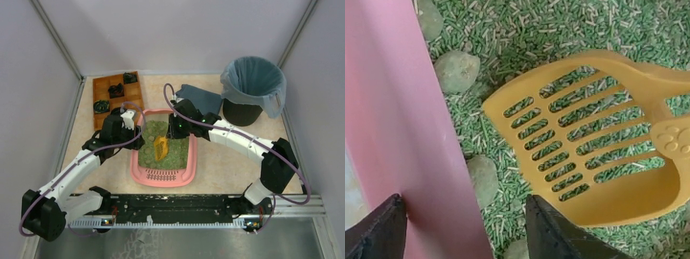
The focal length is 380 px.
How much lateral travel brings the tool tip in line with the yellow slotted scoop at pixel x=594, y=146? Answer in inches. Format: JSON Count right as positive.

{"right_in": 3.1}

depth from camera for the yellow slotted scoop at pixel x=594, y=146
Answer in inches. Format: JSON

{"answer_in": 9.2}

